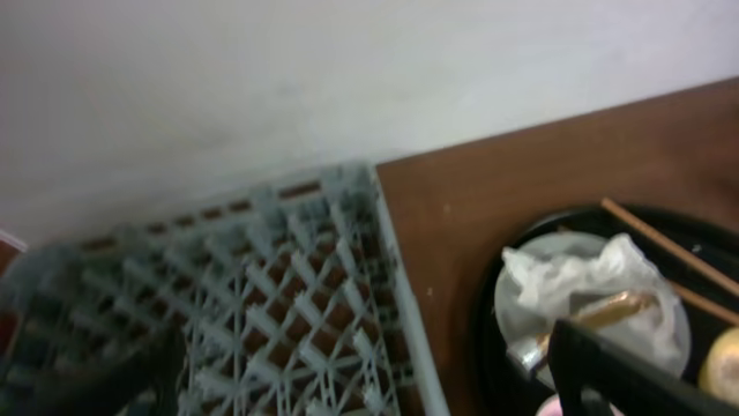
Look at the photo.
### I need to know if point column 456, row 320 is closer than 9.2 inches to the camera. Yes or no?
No.

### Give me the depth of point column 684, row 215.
~44.7 centimetres.

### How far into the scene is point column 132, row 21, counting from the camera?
~38.4 centimetres.

